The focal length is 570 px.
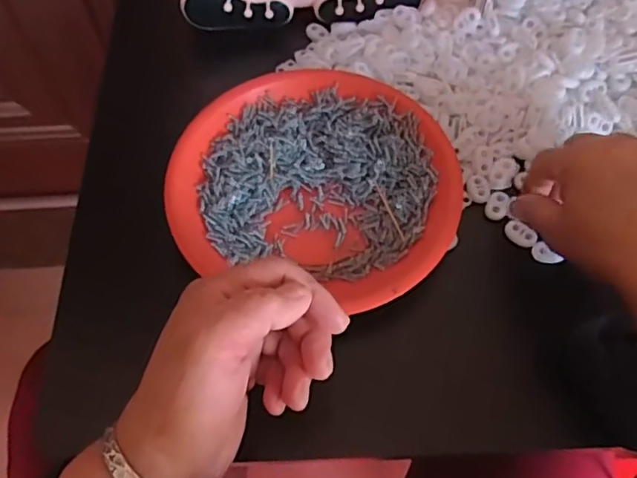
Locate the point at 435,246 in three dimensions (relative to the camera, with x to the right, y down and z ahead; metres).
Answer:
(0.075, 0.005, 0.366)

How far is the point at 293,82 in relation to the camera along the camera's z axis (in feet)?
1.435

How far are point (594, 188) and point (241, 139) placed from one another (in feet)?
0.768

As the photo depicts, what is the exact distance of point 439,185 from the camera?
39.2 centimetres

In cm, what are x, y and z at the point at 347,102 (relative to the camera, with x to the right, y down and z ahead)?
(2.1, -10.3, 42.9)

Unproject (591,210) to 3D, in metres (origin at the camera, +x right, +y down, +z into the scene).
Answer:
(0.149, -0.016, 0.312)

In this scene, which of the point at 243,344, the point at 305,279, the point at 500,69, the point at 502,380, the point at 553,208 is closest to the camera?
the point at 243,344

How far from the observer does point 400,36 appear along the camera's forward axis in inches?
17.76

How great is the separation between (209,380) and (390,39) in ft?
1.047

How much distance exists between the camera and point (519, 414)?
0.379 m

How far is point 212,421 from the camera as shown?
9.50 inches

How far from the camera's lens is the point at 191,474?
25.0 cm

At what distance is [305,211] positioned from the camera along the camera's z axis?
40.1 centimetres

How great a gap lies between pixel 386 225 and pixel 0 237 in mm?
1487

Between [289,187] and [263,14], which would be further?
[263,14]

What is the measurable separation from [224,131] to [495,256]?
0.215m

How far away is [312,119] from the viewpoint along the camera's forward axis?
42.7 centimetres

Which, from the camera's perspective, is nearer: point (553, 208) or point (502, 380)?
point (553, 208)

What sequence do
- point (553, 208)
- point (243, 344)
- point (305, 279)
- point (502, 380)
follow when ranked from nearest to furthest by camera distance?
point (243, 344) < point (305, 279) < point (553, 208) < point (502, 380)

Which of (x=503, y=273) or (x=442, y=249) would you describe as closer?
(x=442, y=249)

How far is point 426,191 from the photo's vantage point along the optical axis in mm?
393

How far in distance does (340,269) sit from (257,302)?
133 millimetres

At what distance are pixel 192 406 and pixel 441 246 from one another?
0.194 metres
